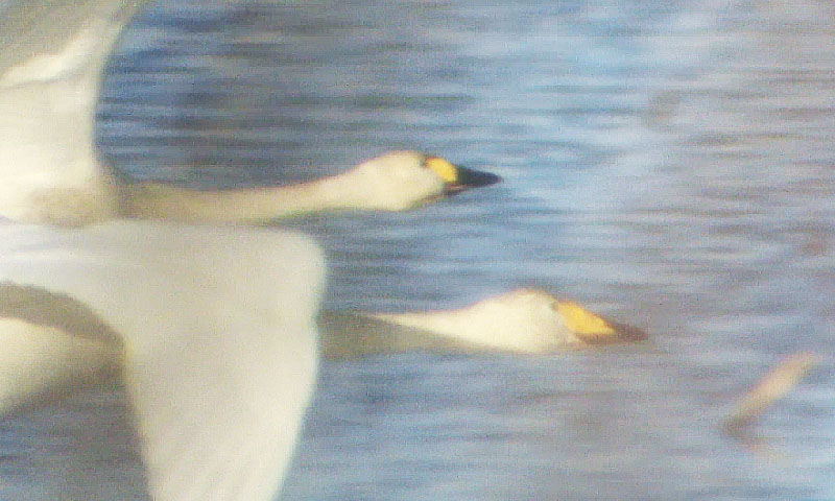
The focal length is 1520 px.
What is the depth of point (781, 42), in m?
2.18
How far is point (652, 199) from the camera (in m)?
2.17
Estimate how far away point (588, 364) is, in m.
2.15
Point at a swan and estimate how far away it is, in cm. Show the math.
Pixel: (475, 327)
Opposite edges: (321, 333), (641, 330)
Apparent span = √((641 − 321)² + (333 − 330)²) = 320 px
Actual span ≈ 45.0 cm
Depth = focal length × actual span ÷ apparent span = 1520 × 45.0 ÷ 320 = 213.8 cm
